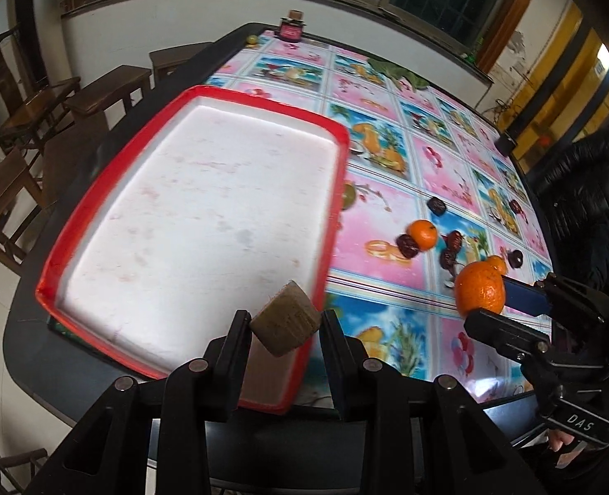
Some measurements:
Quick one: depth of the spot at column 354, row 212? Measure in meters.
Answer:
0.257 m.
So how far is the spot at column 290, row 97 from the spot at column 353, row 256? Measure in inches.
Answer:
10.3 in.
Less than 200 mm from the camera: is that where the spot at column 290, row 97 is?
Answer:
Nope.
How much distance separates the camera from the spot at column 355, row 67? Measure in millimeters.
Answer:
485 mm.
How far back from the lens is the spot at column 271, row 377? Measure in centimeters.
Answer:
16.2 cm.
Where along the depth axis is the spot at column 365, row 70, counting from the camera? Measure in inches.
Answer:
19.3 in.
